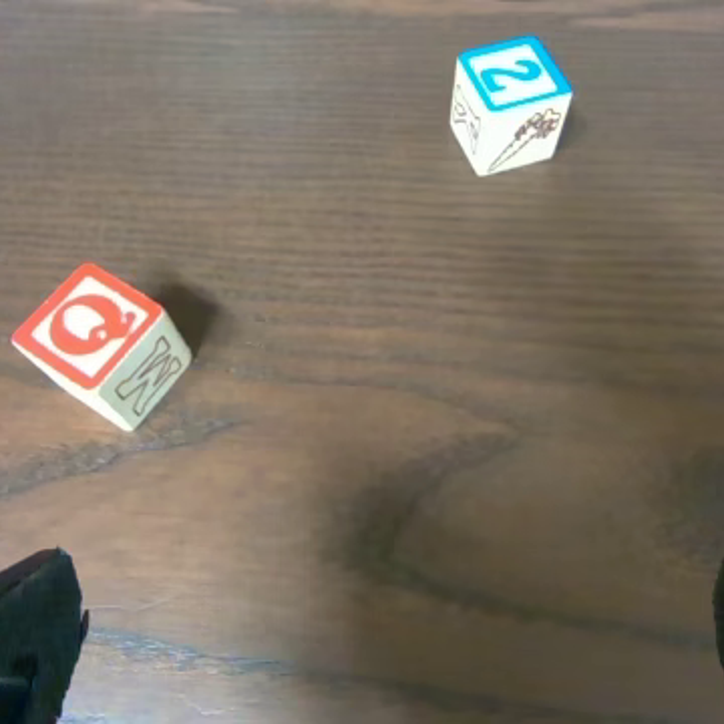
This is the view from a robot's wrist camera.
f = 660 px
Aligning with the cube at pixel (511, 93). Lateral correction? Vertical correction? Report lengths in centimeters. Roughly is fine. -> 4 cm to the right; 6 cm up
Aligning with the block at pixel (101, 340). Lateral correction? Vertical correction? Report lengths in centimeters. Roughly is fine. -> 8 cm to the left; 0 cm up
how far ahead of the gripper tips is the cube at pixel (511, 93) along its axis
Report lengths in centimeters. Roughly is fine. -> about 15 cm
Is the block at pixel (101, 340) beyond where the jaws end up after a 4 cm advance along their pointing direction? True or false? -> true
